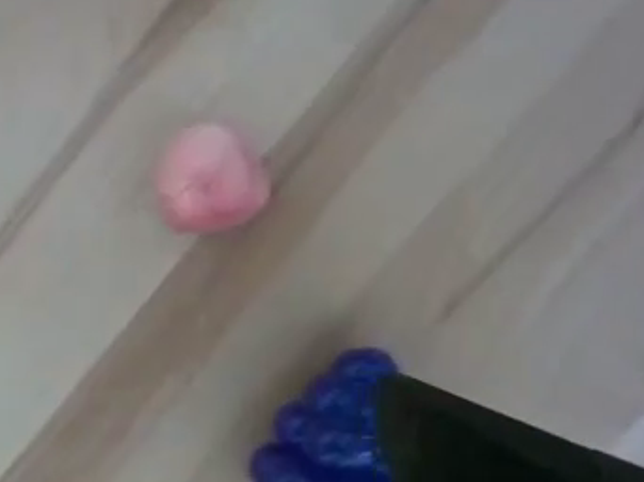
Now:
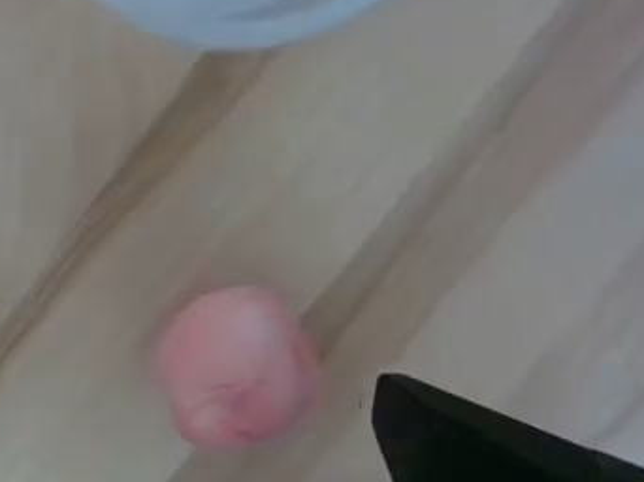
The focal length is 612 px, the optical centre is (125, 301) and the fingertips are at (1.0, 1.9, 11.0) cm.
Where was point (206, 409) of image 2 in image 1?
[185, 194]
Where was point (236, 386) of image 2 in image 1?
[204, 177]
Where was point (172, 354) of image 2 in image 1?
[165, 165]
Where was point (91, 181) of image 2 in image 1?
[115, 54]
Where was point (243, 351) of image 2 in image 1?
[210, 151]
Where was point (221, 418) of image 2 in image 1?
[196, 199]
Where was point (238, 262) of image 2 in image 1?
[224, 105]
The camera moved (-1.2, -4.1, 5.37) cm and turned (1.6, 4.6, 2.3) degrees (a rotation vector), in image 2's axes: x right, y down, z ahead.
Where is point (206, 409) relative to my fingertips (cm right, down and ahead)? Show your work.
In image 1: (185, 194)
Lens distortion: small
Corrected for the turn = (185, 194) rotated by (-1.6, -4.6, -2.3) degrees = (132, 211)
Parallax in y = 211 − 409 = -198 px
Pixels from centre = 211 − 301 = -90 px
Depth = (focal length × move down − pixels from centre × move ahead) / parallax = (612 × (-4.1) − (-90) × 5.37) / (-198) = (-2509.2 − (-483.3)) / (-198) = -2025.9 / (-198) = 10.2 cm
Right of the camera = (x − centre x) × depth / focal length = (206 − 125) × 10.2 / 612 = 1.3 cm
Down from the camera = (y − centre y) × depth / focal length = (409 − 301) × 10.2 / 612 = 1.8 cm
From the fingertips = (right, down, depth) − fingertips = (1.3, 1.8, 10.2) − (1.0, 1.9, 11.0) = (0.3, -0.1, -0.8) cm
Is that point where the fingertips would close? yes
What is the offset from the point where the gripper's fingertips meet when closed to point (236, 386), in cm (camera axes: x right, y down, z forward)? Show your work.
In image 1: (204, 177)
Lens distortion: small
Corrected for the turn = (204, 177) rotated by (-1.6, -4.6, -2.3) degrees = (150, 193)
Parallax in y = 193 − 386 = -193 px
Pixels from centre = 193 − 301 = -108 px
Depth = (focal length × move down − pixels from centre × move ahead) / parallax = (612 × (-4.1) − (-108) × 5.37) / (-193) = (-2509.2 − (-579.96)) / (-193) = -1929.24 / (-193) = 10.0 cm
Right of the camera = (x − centre x) × depth / focal length = (236 − 125) × 10.0 / 612 = 1.8 cm
Down from the camera = (y − centre y) × depth / focal length = (386 − 301) × 10.0 / 612 = 1.4 cm
From the fingertips = (right, down, depth) − fingertips = (1.8, 1.4, 10.0) − (1.0, 1.9, 11.0) = (0.8, -0.5, -1.0) cm
Is that point where the fingertips would close? yes
